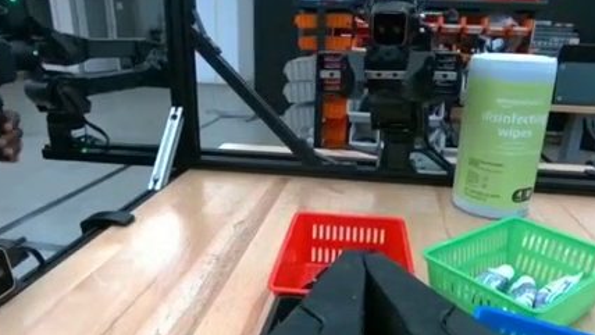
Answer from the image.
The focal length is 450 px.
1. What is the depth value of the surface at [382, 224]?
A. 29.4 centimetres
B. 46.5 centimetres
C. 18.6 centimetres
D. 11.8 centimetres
B. 46.5 centimetres
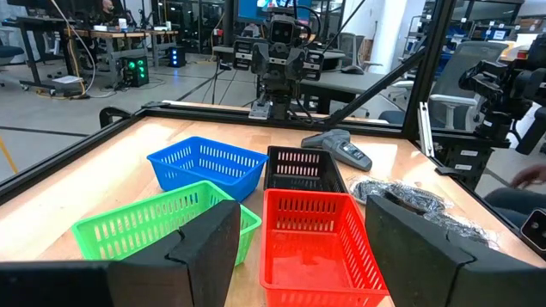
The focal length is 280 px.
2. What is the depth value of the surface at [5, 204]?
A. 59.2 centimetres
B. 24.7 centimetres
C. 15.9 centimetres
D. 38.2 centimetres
D. 38.2 centimetres
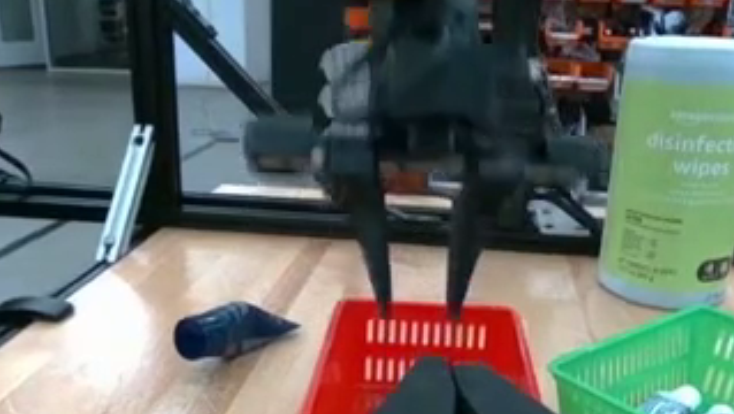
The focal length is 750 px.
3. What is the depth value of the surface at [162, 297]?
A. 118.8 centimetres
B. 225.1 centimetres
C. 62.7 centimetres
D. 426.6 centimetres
C. 62.7 centimetres
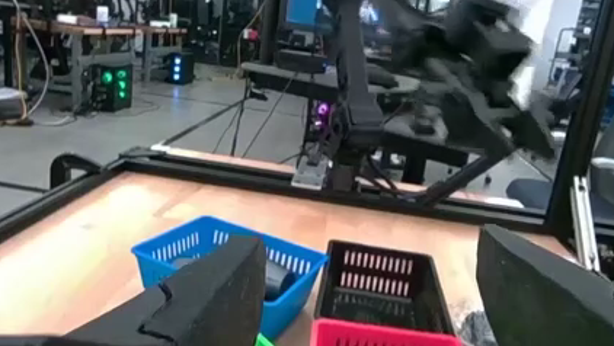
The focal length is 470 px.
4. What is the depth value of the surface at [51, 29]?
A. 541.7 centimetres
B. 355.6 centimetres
B. 355.6 centimetres
